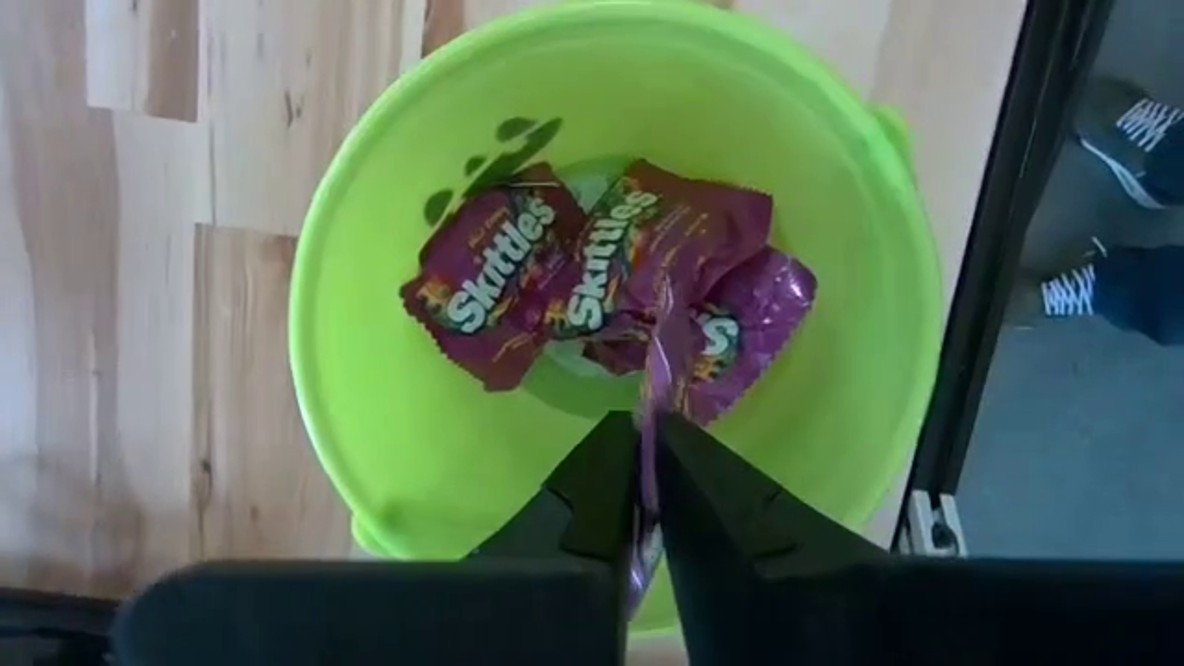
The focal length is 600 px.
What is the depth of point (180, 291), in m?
0.251
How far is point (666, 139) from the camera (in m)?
0.190
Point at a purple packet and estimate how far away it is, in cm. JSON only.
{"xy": [494, 256], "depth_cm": 20.3}
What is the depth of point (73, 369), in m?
0.259
